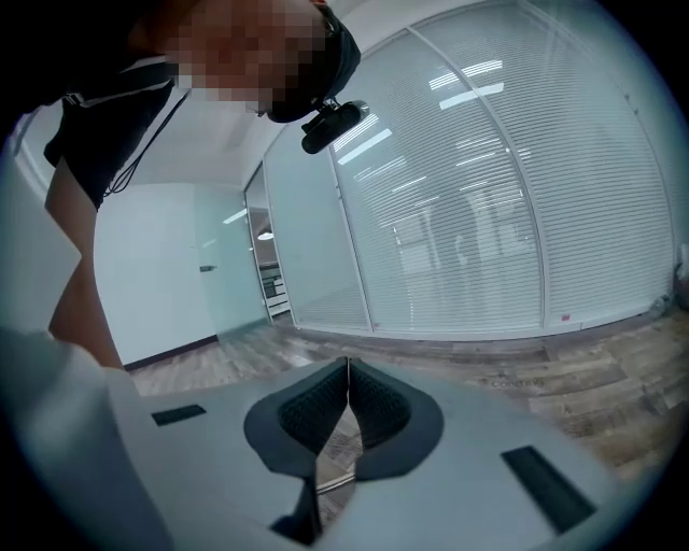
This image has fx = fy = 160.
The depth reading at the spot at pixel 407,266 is 89 centimeters.
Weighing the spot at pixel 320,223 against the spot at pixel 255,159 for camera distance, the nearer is the spot at pixel 320,223.
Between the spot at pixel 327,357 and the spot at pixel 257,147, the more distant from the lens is the spot at pixel 257,147.
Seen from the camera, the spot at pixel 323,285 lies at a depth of 133 centimeters.
